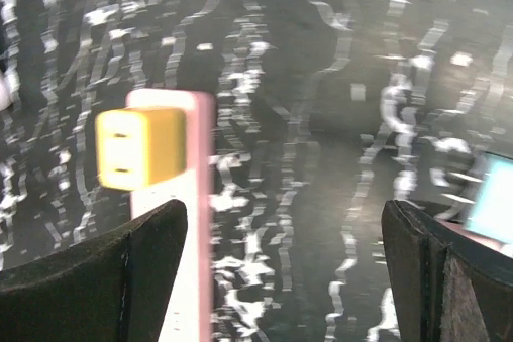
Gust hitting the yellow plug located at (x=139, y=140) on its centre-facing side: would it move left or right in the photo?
Left.
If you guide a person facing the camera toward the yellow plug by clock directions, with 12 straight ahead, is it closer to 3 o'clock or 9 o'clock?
3 o'clock.
